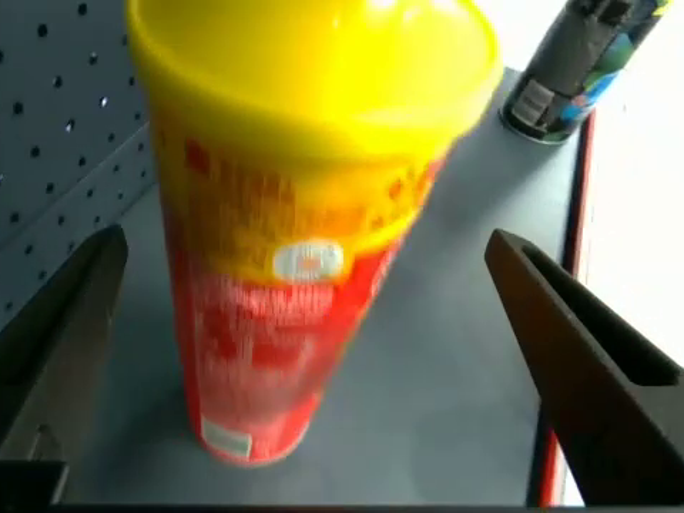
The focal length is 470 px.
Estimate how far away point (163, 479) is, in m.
0.23
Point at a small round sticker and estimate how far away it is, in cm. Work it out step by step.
Pixel: (308, 261)
Endpoints: (274, 261), (342, 261)
Span in the image = 342 − 274 = 68 px
Physical span ≈ 1.5 cm
Depth = focal length × physical span ÷ span in the image = 470 × 1.5 ÷ 68 = 10.4 cm
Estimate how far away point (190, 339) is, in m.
0.15
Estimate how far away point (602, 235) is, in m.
0.37
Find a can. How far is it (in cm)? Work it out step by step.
Pixel: (599, 30)
Endpoints: (547, 32), (613, 80)
Span in the image = √((613 − 547)² + (80 − 32)²) = 82 px
Physical span ≈ 6.4 cm
Depth = focal length × physical span ÷ span in the image = 470 × 6.4 ÷ 82 = 36.7 cm
